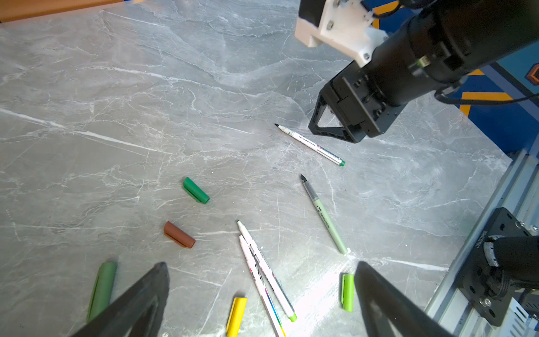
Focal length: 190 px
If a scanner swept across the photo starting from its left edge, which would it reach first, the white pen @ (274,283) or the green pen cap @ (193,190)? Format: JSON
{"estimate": "the green pen cap"}

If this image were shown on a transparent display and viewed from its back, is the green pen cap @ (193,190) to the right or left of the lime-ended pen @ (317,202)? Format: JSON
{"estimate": "right"}

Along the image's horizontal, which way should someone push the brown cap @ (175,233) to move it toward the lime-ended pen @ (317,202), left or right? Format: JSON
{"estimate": "right"}

